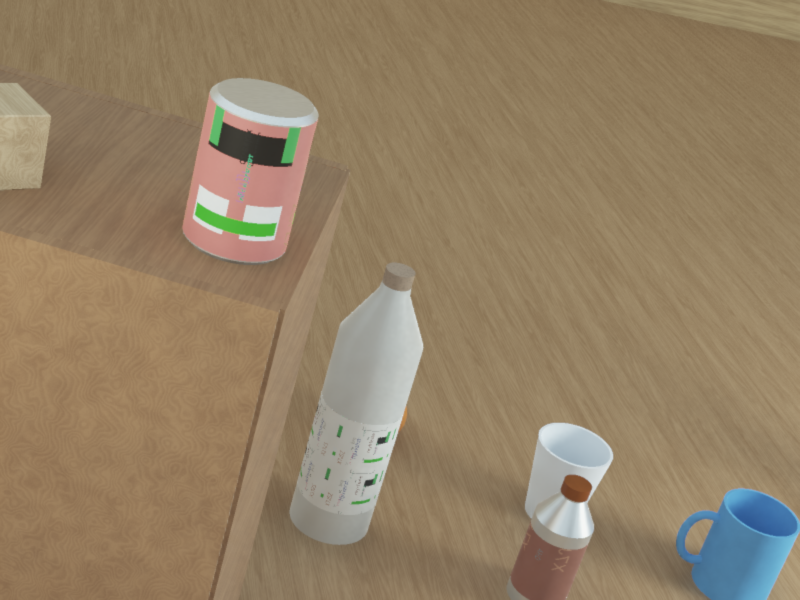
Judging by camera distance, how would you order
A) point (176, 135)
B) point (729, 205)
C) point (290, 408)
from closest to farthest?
1. point (176, 135)
2. point (290, 408)
3. point (729, 205)

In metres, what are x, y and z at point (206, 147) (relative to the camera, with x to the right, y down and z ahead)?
(-0.129, -0.101, 0.908)

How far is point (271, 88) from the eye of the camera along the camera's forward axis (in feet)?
3.057

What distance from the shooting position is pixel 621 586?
151.4cm

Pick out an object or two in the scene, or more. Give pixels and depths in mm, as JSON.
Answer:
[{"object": "bottle", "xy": [554, 544], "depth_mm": 1392}, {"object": "cup", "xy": [571, 450], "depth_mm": 1608}]

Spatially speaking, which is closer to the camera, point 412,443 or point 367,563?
point 367,563

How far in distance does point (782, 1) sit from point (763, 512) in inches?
117.10

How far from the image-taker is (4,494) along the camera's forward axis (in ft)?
3.210

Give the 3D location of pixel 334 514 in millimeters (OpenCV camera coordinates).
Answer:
(-69, 225, 1430)

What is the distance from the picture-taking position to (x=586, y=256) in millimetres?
2317

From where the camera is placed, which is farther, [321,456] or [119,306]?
[321,456]

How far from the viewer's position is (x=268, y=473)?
4.023 ft

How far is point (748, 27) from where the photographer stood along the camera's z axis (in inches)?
166.10

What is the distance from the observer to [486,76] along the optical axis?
10.134ft

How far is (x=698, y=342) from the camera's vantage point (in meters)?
2.129

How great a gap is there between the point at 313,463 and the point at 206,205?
557mm

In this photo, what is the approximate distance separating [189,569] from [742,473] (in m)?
1.018

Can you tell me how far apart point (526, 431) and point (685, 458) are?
22.2 cm
